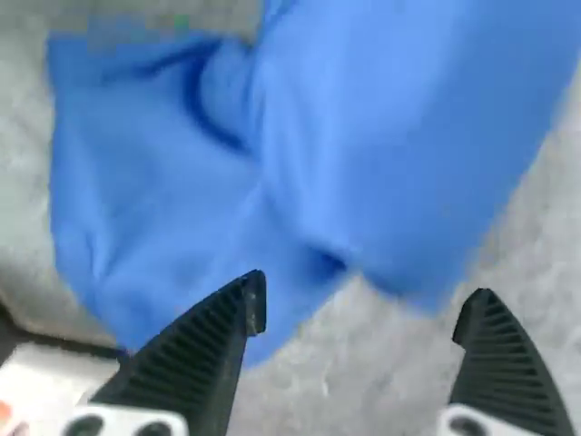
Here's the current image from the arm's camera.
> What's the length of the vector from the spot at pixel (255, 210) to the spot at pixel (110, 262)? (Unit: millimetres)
79 mm
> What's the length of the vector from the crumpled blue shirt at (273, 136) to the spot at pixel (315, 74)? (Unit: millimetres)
31 mm
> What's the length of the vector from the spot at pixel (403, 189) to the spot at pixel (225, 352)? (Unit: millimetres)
117 mm
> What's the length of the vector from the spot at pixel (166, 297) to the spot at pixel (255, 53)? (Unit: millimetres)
129 mm
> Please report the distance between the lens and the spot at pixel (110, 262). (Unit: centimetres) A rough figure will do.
20 cm
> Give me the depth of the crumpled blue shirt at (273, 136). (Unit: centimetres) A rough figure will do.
18 cm
